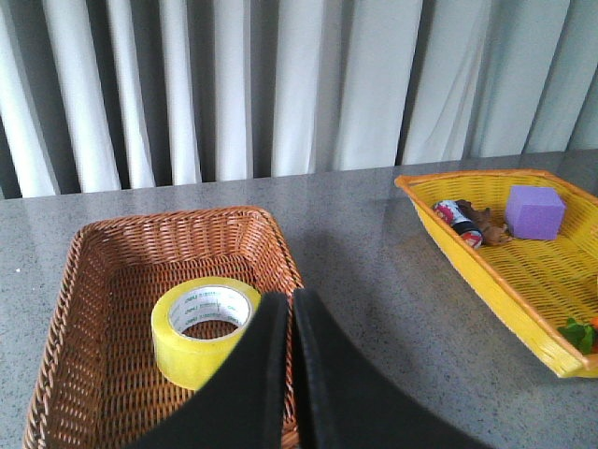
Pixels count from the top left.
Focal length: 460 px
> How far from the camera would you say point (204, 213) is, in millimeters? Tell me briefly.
Relative to the camera, point (204, 213) sits at a depth of 605mm.
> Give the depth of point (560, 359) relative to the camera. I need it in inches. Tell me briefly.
Point (560, 359) sits 17.0in from the camera.
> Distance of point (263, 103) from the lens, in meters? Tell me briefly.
In camera coordinates, point (263, 103) has a depth of 0.816m.
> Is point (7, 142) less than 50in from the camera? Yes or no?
Yes
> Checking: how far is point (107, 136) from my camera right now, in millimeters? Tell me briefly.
From the lens, point (107, 136) is about 765mm away.
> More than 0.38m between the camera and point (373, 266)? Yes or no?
Yes
